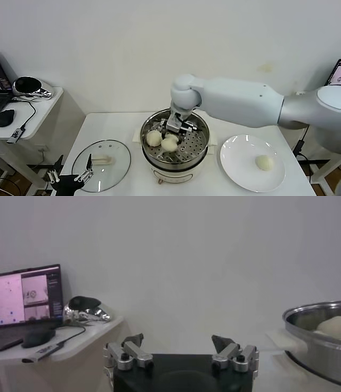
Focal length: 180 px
Is the spot at pixel (288, 290) nearer to the camera than the laptop screen at (30, 296), or the other way round? Answer in JSON. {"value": "spot at pixel (288, 290)"}
How far from the camera would you say the spot at pixel (166, 279) is (mm)? Answer in JSON. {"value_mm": 709}
the depth at the spot at pixel (80, 340) (mm)? Answer in JSON. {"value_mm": 487}
Estimate how far the spot at pixel (319, 241) lies from the laptop screen at (30, 296) in the physical scene. (Unit: mm) Answer in JSON. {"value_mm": 1177}
depth of the spot at pixel (333, 274)
(Unit: mm) Answer in JSON. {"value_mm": 628}
